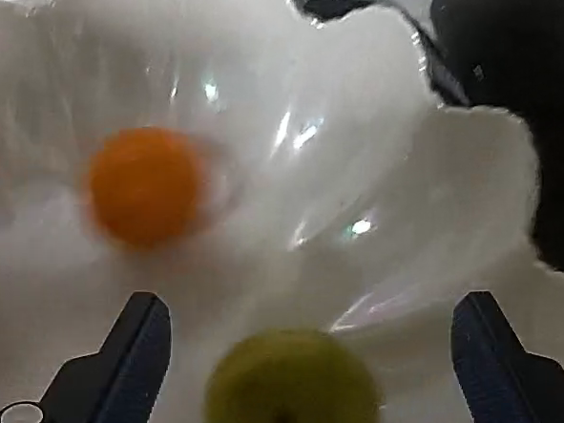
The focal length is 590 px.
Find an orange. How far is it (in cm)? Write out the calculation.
Location: (146, 173)
Endpoints: (140, 128), (151, 247)
Span in pixels = √((151 − 140)² + (247 − 128)²) = 120 px
Real span ≈ 4.4 cm
Depth = focal length × real span ÷ span in pixels = 590 × 4.4 ÷ 120 = 21.6 cm
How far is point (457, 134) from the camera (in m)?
0.183
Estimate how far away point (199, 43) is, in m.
0.230
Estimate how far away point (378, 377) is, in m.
0.173
